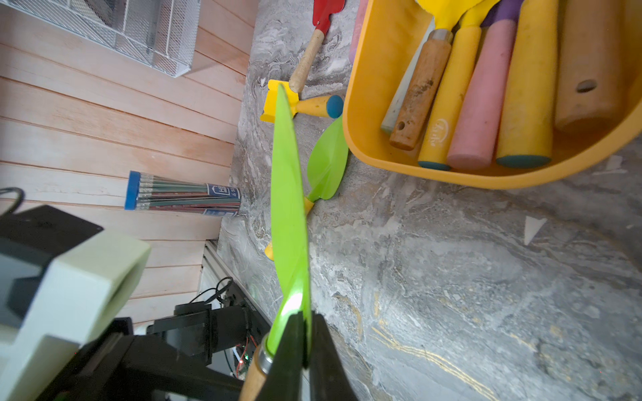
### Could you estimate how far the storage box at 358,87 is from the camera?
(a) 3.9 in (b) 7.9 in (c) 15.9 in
b

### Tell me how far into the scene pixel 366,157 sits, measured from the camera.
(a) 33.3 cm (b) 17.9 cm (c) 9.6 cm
b

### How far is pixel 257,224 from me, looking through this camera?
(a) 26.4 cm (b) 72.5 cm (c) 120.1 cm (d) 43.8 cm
d

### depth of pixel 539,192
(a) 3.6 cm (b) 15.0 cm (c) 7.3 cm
b

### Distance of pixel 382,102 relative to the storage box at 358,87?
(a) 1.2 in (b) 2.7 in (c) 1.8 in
a

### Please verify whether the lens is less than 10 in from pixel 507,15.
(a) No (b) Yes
b

